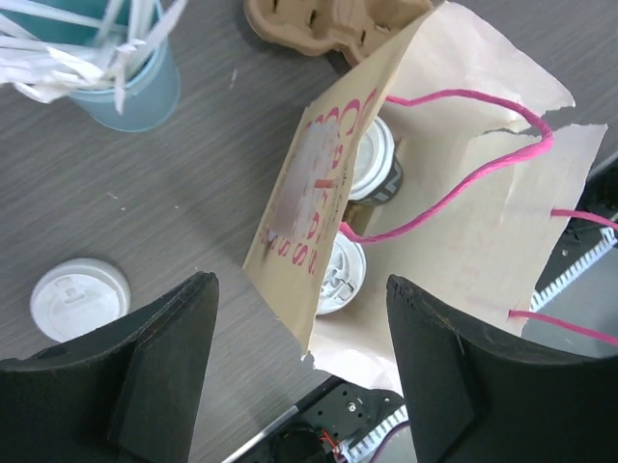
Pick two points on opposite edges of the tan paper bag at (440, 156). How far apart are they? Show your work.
Actual size ≈ 21.4 cm
Edge pixels: (345, 378), (495, 30)
Size in pixels = √((495 - 345)² + (378 - 30)²) = 379 px
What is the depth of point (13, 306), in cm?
39.2
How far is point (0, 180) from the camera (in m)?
0.380
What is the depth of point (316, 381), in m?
0.488
